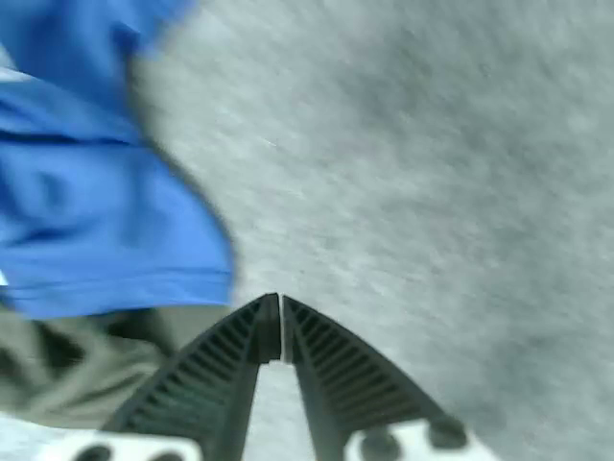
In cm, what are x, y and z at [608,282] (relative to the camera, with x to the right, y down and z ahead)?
(16.4, 2.8, 23.4)

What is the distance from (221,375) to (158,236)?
0.462 feet

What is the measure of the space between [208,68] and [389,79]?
0.296ft

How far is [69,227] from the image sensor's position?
0.193 m

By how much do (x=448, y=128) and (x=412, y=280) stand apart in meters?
0.083

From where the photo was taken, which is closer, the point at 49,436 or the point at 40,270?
the point at 40,270

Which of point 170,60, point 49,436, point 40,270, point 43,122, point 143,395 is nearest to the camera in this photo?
point 143,395

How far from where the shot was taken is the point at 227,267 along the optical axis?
23.3 centimetres

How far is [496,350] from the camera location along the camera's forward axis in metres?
0.245

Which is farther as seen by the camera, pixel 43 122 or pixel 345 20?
pixel 345 20

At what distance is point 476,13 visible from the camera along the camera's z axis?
0.679 ft

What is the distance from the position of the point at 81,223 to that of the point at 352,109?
139 millimetres

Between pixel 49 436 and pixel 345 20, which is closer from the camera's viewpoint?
pixel 345 20

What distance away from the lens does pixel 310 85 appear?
0.714 feet

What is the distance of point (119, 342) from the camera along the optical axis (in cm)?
22.0

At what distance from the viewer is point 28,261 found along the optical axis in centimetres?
18.8

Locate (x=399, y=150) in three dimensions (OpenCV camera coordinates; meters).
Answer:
(0.049, -0.042, 0.223)

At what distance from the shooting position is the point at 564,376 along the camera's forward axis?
246 mm

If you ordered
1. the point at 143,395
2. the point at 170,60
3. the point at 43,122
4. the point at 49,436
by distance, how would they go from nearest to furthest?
the point at 143,395
the point at 43,122
the point at 170,60
the point at 49,436

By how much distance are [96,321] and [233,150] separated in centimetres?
11.1

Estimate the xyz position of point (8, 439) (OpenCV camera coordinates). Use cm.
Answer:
(-18.8, 13.1, 27.2)

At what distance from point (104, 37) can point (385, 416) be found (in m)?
0.195

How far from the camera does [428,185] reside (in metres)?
0.227
